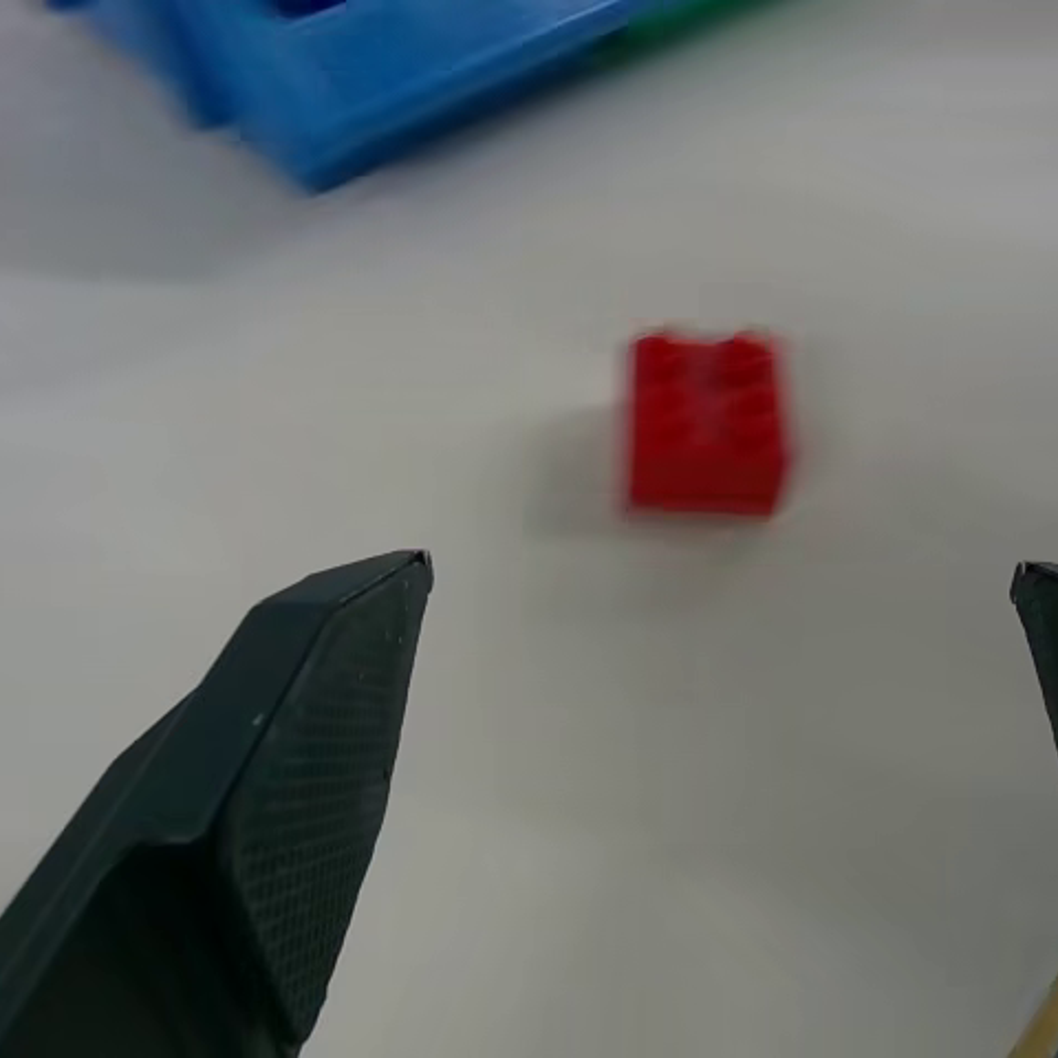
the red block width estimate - 31 millimetres
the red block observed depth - 174 millimetres
